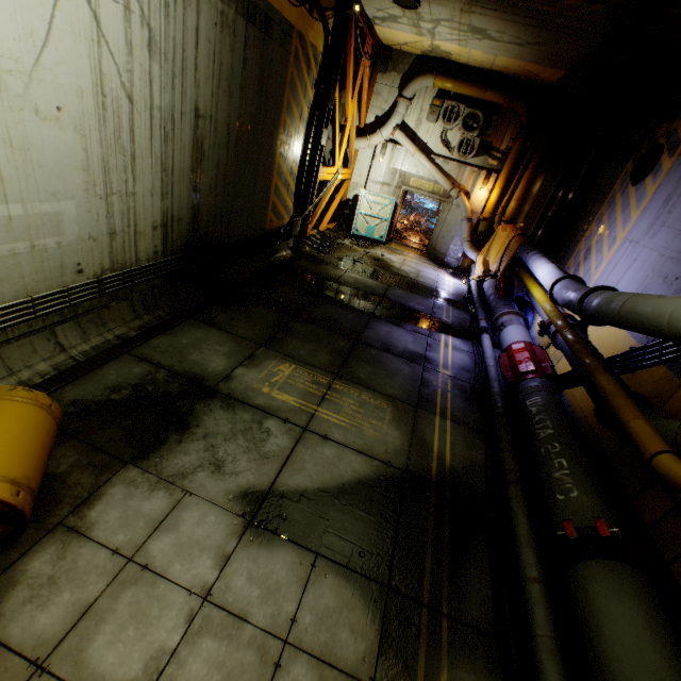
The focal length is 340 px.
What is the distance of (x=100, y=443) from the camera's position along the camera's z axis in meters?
3.83

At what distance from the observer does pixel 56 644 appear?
2428 mm

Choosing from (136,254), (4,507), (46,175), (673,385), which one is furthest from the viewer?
(136,254)

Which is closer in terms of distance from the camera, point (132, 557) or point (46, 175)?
point (132, 557)

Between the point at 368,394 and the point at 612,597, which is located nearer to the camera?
the point at 612,597

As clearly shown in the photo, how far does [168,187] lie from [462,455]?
6.40 metres

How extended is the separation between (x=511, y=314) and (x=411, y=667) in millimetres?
8324

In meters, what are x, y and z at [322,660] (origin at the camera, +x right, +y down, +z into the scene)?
(-0.14, 2.56, 2.72)

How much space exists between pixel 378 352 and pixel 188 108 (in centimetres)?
542

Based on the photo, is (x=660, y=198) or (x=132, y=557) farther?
(x=660, y=198)

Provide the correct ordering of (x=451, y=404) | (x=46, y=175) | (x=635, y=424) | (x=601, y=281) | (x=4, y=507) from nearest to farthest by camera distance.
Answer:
(x=4, y=507), (x=635, y=424), (x=46, y=175), (x=451, y=404), (x=601, y=281)

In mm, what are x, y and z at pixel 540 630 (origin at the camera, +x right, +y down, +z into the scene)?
(1791, 2603, 3057)

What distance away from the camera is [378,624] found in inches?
119

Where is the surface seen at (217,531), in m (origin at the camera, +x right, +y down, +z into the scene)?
(-1.21, 1.88, 3.35)

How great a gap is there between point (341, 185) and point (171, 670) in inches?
662

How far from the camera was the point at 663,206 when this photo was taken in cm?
634

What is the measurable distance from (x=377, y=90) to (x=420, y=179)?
395cm

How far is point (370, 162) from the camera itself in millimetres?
15352

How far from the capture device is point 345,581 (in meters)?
3.25

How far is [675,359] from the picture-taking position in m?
4.75

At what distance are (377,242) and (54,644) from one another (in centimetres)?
1586

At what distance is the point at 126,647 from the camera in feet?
8.21

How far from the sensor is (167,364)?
5.21m
